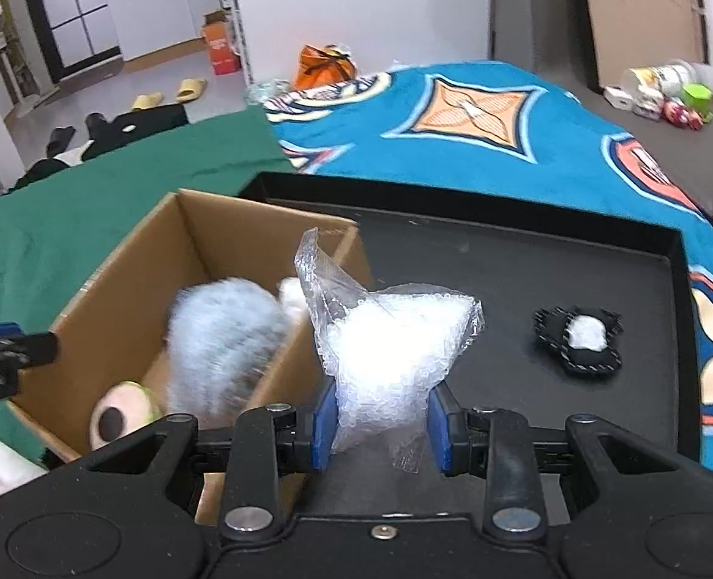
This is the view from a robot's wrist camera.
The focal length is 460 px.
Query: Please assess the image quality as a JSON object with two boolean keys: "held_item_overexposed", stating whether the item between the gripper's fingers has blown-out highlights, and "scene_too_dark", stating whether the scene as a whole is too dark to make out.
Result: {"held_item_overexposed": true, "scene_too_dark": false}
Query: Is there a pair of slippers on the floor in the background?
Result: Yes, there is.
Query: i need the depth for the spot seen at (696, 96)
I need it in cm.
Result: 55.0 centimetres
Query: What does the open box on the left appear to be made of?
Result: Brown cardboard
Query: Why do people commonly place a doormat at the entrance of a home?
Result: A doormat allows people to wipe dirt and moisture from their shoes before they enter.
